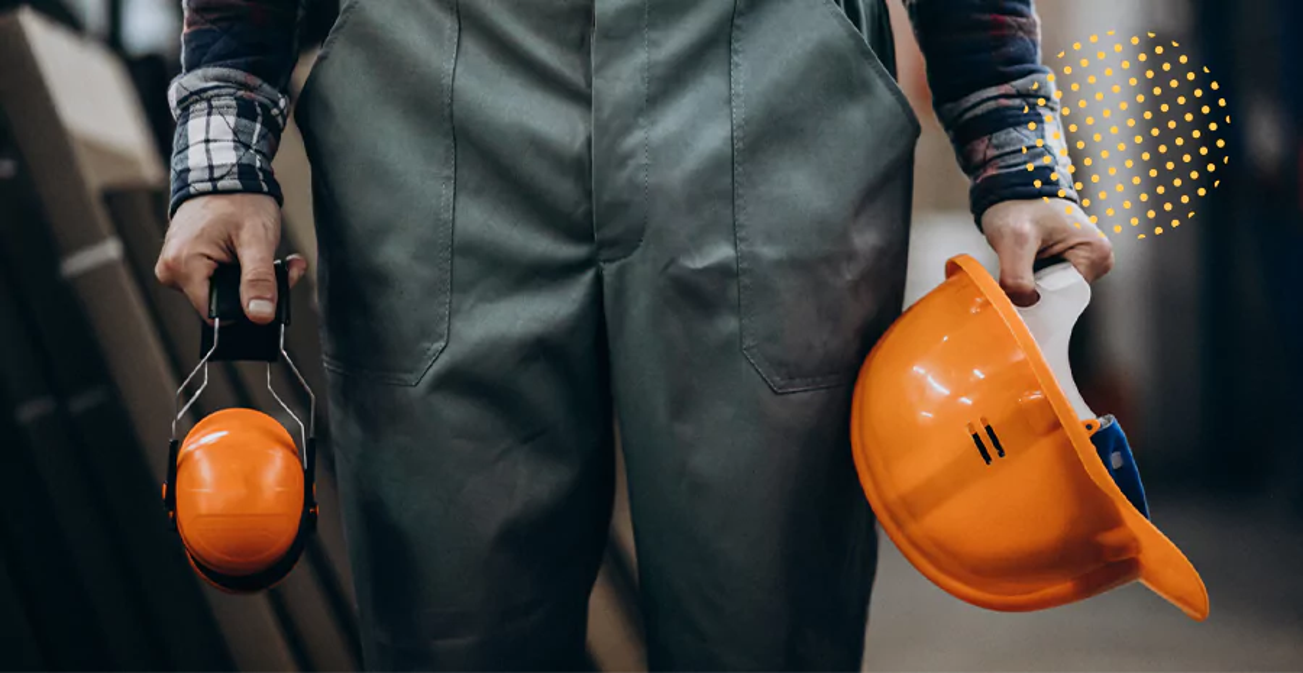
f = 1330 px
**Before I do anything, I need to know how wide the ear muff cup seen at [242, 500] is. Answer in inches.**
3 in.

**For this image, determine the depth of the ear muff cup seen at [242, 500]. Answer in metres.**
0.80 m.

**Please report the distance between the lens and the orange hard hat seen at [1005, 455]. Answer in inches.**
31 in.

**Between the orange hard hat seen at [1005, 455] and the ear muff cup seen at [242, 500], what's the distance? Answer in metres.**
0.46 m.

